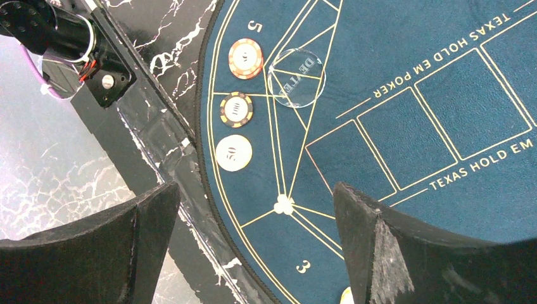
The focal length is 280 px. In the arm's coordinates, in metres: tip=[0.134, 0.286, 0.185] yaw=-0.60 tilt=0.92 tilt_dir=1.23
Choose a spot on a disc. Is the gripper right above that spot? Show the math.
Disc: pixel (233, 147)
Going straight down, the gripper lands at: (306, 170)
Offset right in the picture ≈ -0.081 m
Offset up in the picture ≈ 0.026 m
Picture right, in the arm's axes = (cos(yaw), sin(yaw)) = (cos(-0.60), sin(-0.60)) = (0.825, -0.565)
Picture up, in the arm's axes = (-sin(yaw), cos(yaw)) = (0.565, 0.825)
Move = offset right · picture right + offset up · picture up = -0.081 · (0.825, -0.565) + 0.026 · (0.565, 0.825) = (-0.052, 0.067) m
Goal = tip + move = (0.134, 0.286) + (-0.052, 0.067) = (0.082, 0.353) m
Distance to move = √((-0.052)² + 0.067²) = 0.085 m
Lined up (within 0.02 m)? 0.085 ≥ 0.02, so no
